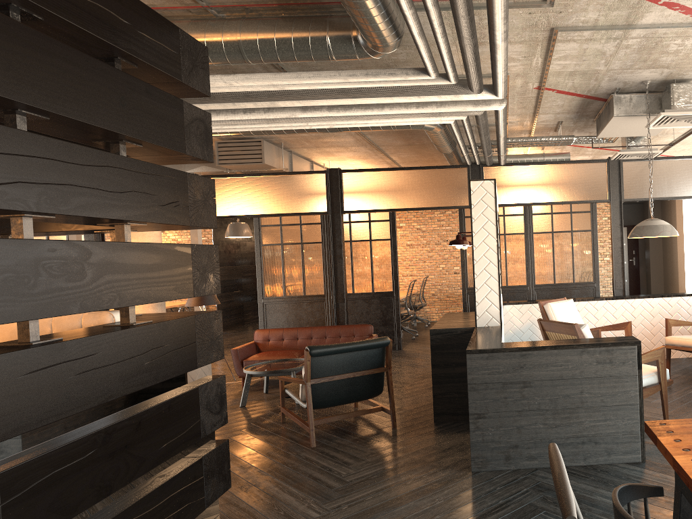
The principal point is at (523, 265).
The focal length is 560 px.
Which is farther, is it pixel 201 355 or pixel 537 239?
pixel 537 239

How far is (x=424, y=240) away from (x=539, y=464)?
9364mm

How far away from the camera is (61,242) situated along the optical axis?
2.14 meters

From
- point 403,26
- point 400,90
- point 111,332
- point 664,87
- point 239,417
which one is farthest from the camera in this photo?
point 664,87

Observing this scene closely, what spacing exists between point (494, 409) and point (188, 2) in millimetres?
3222

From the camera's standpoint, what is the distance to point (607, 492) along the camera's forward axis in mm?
3358

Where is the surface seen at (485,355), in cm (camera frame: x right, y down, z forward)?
(-26, 61, 376)

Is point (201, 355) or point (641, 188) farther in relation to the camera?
point (641, 188)

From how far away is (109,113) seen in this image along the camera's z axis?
244cm

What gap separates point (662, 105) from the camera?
5831 millimetres

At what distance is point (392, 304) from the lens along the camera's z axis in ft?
29.4

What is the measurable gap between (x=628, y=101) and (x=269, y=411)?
484 cm

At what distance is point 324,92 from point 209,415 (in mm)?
2425

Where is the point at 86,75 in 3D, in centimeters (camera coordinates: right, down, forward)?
(-181, -78, 232)

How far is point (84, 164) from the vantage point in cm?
228

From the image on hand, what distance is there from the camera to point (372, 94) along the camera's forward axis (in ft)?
14.1

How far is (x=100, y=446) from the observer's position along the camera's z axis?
7.56 feet

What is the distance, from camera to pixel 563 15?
3922 mm

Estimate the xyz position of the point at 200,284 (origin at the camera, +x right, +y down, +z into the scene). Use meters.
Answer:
(-1.79, 0.11, 3.11)

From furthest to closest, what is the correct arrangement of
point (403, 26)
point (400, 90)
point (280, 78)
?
point (400, 90) → point (280, 78) → point (403, 26)

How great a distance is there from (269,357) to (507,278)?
146 inches

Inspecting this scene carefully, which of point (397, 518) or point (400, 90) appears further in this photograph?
point (400, 90)

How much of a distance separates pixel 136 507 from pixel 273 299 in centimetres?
676
